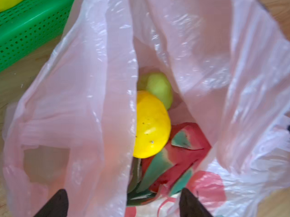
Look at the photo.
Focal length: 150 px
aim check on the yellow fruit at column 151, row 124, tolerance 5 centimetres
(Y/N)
Y
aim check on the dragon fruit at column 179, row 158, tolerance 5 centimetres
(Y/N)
N
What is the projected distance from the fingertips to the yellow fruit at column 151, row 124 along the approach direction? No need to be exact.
I'd say 0.08 metres.
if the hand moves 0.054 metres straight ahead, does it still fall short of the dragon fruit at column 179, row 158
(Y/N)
Y
